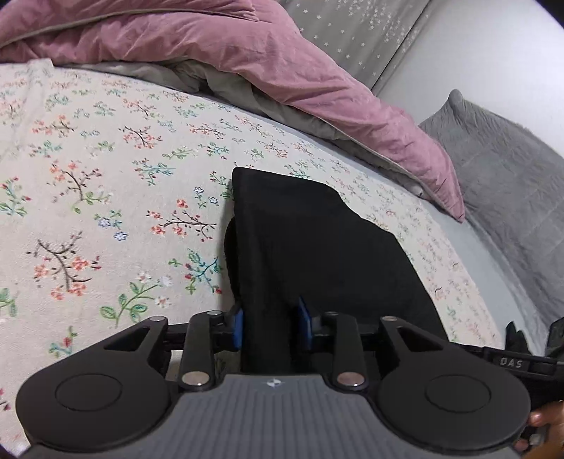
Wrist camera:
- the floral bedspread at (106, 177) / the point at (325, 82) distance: 53.3 centimeters
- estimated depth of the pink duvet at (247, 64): 43.3 centimeters
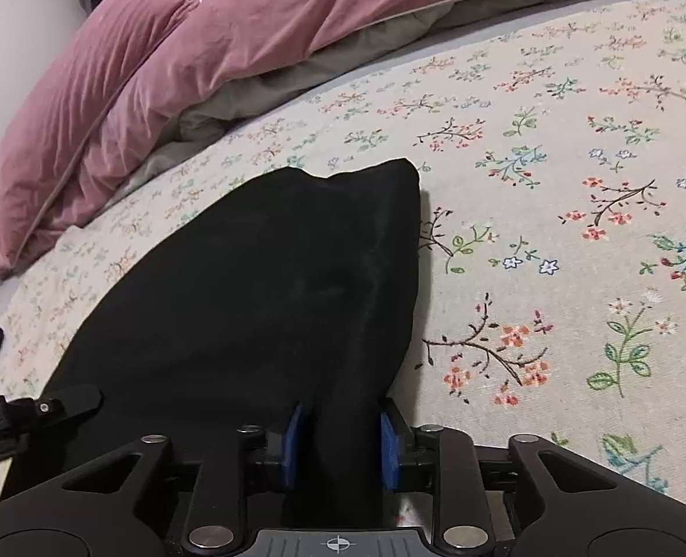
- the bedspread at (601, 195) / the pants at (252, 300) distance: 17.7 centimeters
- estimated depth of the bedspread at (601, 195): 18.8 centimeters
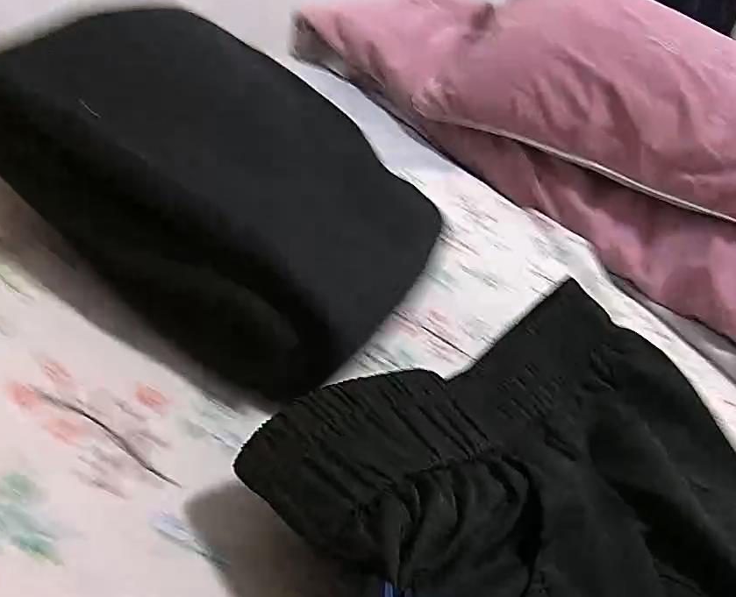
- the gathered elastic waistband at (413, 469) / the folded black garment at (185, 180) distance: 13.5 centimeters
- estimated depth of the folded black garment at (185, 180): 23.3 centimeters
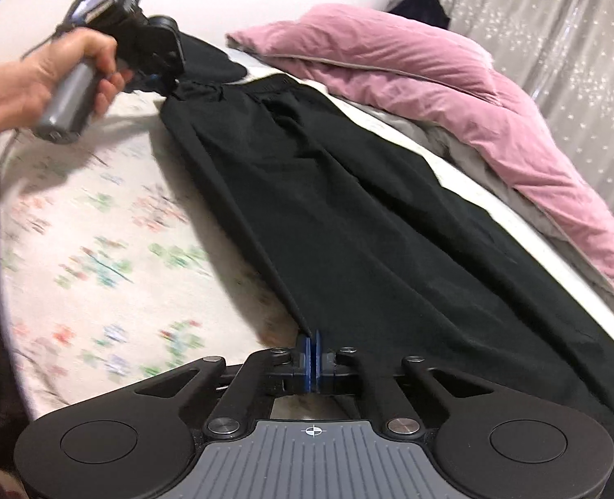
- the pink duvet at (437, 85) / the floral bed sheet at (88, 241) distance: 78.0 centimeters
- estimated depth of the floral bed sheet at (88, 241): 16.7 centimeters
